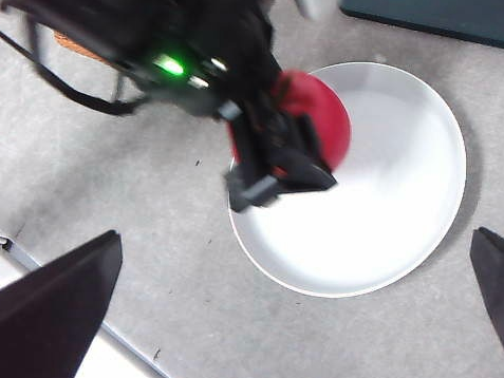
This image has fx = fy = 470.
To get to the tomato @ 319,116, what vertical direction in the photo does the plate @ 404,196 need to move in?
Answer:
up
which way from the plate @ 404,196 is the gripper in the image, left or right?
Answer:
left
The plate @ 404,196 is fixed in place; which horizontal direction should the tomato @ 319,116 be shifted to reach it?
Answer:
right
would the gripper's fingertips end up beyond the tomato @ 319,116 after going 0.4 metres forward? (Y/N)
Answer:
Y
